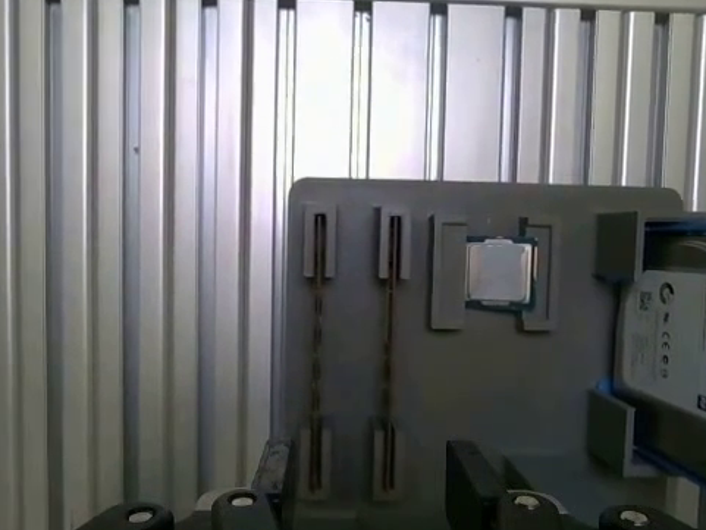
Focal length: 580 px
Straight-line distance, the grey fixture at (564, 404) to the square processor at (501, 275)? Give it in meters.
about 0.079 meters
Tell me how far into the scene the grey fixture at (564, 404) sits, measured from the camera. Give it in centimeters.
about 30.8 centimeters
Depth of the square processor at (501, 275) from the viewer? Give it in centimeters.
about 29.4 centimeters
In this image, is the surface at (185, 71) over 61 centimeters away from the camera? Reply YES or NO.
NO
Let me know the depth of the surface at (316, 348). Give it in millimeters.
about 296 millimeters
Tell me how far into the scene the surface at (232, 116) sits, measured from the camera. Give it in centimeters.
about 29.7 centimeters
